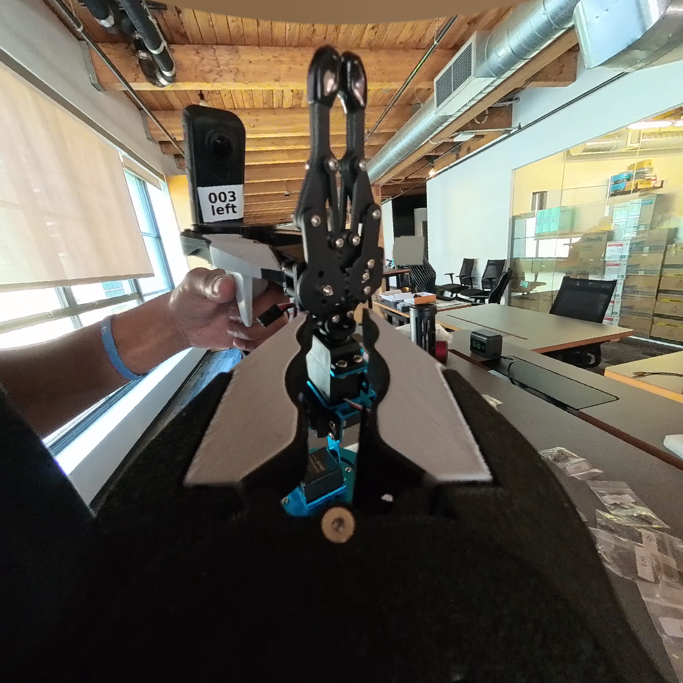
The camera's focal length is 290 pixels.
[request] Please report the distance between the lens and the table @ <554, 417>. I need it in feet.
[reply] Estimated at 1.6 feet.
[request] What distance is the blue bracket @ <344, 407> from the camera at? I need it in feet.
[reply] Looks like 0.6 feet.
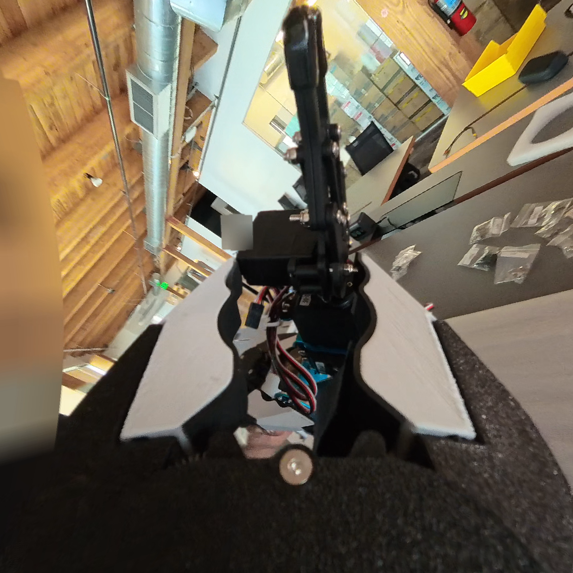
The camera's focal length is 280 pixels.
[request] Please report the distance between the lens and pixel <331, 48>. I need it in feet.
[reply] Estimated at 12.4 feet.
[request] What distance is pixel <422, 145> from the camera at? I need it in feet.
[reply] Looks like 12.6 feet.
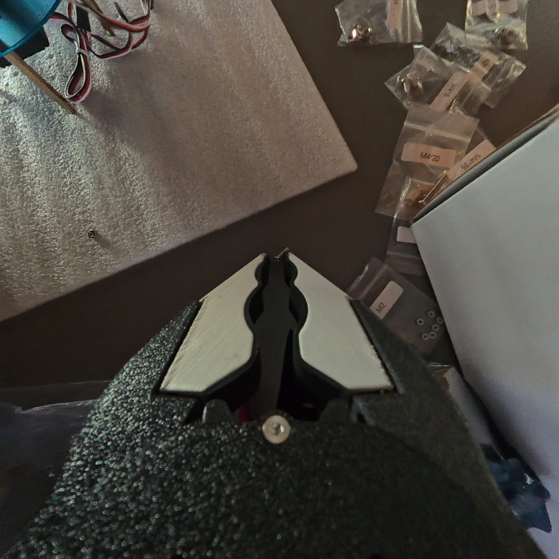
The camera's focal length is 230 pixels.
[request] Please report the distance between the lens and the tiny screw @ <91, 233>. I need it in feet.
[reply] Estimated at 0.5 feet.
[request] What distance is the grey foam sheet @ <166, 136> from the camera at? I need it in feet.
[reply] Looks like 0.6 feet.
